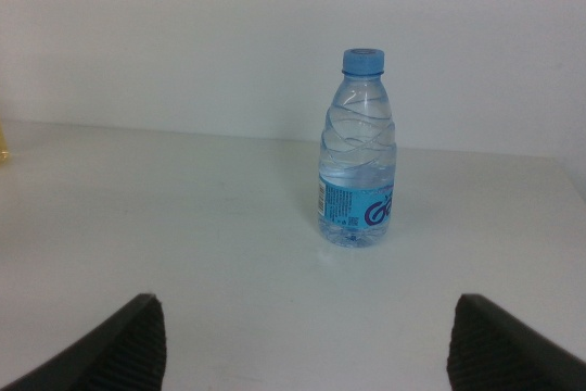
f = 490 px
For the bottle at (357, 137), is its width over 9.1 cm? Nope
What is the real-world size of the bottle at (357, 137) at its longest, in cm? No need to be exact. 17 cm
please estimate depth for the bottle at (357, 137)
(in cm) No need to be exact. 38 cm
